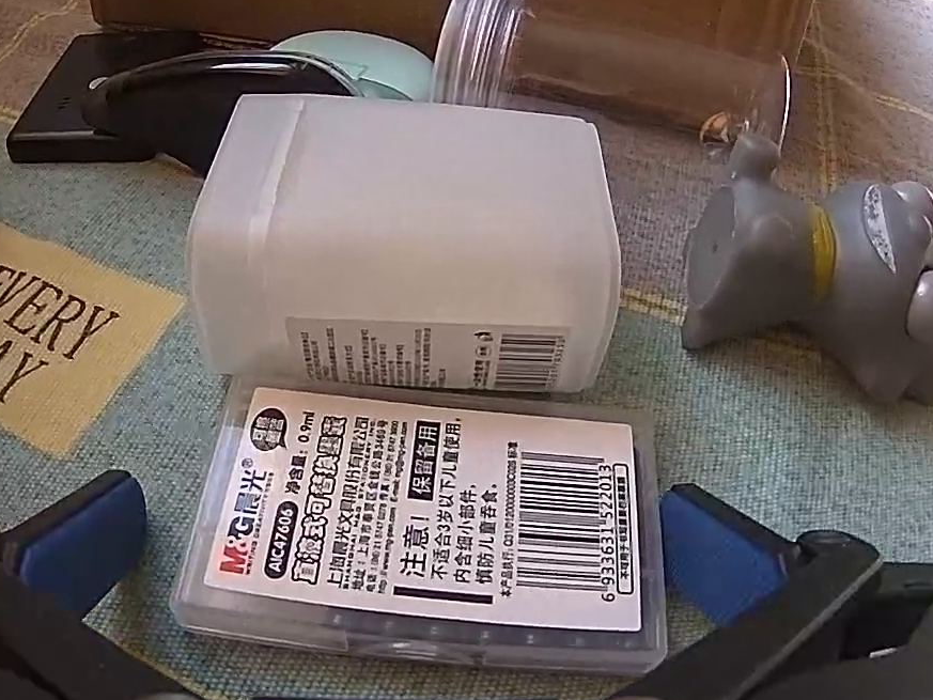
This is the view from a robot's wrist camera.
the frosted plastic container width, estimated ... 8.1 cm
the frosted plastic container camera range ... 14.8 cm
